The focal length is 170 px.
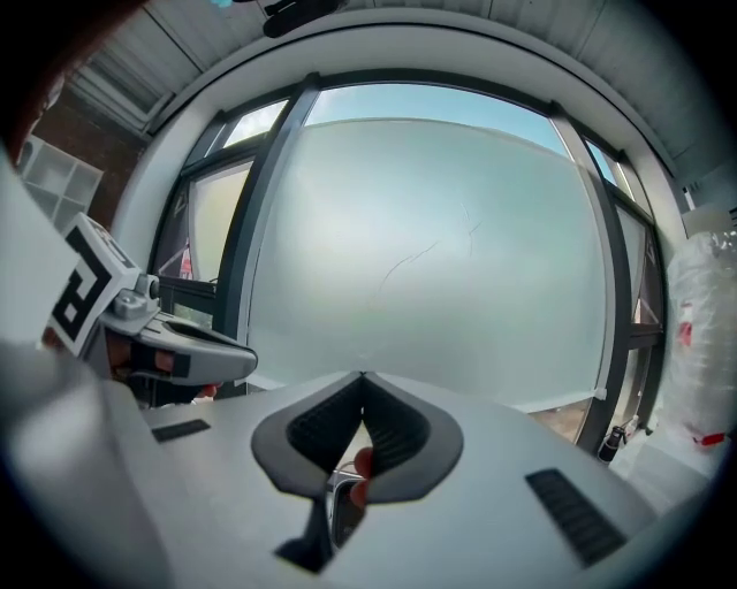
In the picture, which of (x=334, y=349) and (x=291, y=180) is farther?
(x=291, y=180)

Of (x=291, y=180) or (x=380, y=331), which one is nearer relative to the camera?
(x=380, y=331)

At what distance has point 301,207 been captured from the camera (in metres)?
0.62

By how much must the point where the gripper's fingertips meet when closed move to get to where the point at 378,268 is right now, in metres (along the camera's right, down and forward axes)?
(0.048, -0.128, 0.444)

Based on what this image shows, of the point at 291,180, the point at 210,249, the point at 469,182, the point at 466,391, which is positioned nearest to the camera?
the point at 466,391

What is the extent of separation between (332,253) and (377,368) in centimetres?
40.6

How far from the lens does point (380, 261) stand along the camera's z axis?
0.55 meters

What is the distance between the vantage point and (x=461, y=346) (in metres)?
0.49

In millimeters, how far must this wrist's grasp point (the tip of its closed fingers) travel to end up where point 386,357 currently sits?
444

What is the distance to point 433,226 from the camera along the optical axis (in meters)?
0.54

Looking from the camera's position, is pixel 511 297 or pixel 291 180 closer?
pixel 511 297

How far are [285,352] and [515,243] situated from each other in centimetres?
91.1

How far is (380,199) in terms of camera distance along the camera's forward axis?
0.58m

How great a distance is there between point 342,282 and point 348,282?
1.9cm

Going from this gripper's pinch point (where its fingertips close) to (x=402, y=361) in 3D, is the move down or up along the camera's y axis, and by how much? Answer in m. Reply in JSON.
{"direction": "down", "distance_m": 0.163}

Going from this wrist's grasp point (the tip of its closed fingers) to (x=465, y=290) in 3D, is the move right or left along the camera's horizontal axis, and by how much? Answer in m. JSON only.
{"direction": "right", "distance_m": 0.323}

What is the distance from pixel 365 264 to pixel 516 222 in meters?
0.58

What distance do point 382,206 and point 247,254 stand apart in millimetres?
530

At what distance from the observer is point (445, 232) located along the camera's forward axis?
53.2 cm

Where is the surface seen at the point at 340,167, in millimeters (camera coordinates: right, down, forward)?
(-103, -512, 620)

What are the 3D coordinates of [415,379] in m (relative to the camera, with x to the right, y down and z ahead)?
(0.154, 0.271, 0.498)

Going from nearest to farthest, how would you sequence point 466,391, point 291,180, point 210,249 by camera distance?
point 466,391, point 291,180, point 210,249

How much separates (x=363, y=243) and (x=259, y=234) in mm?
425

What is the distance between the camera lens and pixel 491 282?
1.619 ft

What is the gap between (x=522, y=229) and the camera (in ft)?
1.61

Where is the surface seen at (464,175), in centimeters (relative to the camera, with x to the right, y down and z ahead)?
(38.1, -45.0, 54.2)

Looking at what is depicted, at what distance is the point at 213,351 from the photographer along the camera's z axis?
0.322 ft
